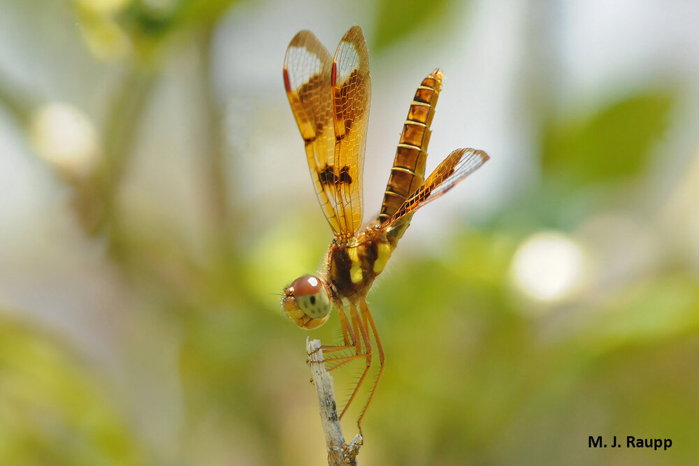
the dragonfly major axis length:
1.3 in
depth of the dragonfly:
2.8 in
